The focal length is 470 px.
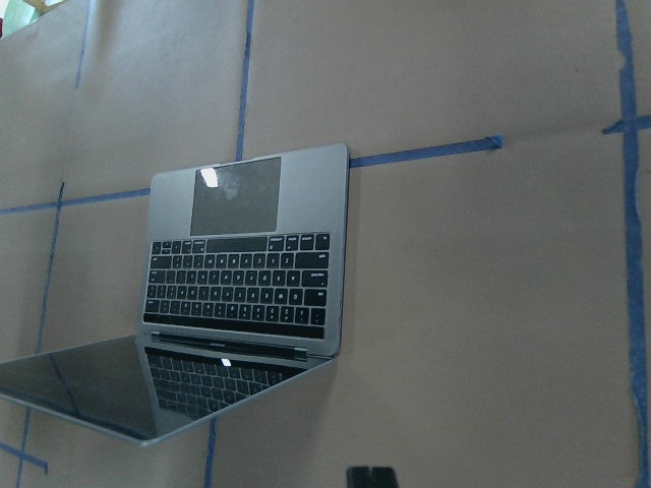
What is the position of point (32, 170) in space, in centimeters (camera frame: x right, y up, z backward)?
(-53.7, 13.2, -85.5)

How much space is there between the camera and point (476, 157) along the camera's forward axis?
40.8 cm

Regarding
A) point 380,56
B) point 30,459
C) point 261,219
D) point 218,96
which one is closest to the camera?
point 380,56

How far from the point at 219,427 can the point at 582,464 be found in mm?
353

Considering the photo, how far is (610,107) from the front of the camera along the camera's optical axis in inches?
14.09

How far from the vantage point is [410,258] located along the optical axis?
0.426m

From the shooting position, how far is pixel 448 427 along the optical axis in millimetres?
384

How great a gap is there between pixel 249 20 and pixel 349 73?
0.189 meters

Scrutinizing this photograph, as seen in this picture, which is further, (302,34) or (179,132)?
(179,132)

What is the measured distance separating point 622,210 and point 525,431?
17.8 cm

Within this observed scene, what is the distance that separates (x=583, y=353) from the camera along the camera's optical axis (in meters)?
0.341

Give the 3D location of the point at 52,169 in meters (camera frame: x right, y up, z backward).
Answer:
(-0.475, 0.127, -0.813)

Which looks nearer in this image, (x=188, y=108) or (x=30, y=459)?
(x=188, y=108)

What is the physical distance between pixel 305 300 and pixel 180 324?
18.3 centimetres

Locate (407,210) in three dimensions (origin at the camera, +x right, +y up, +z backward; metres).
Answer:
(0.075, 0.029, -0.436)

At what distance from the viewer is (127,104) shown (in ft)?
2.365

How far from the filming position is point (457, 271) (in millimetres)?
401

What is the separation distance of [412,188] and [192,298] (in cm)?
29.2

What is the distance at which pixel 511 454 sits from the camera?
0.355 meters

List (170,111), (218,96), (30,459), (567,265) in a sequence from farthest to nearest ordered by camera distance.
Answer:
1. (30,459)
2. (170,111)
3. (218,96)
4. (567,265)

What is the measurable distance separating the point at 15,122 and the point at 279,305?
77.8 cm

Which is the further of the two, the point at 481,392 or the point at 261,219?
the point at 261,219

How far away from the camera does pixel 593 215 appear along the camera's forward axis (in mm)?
352
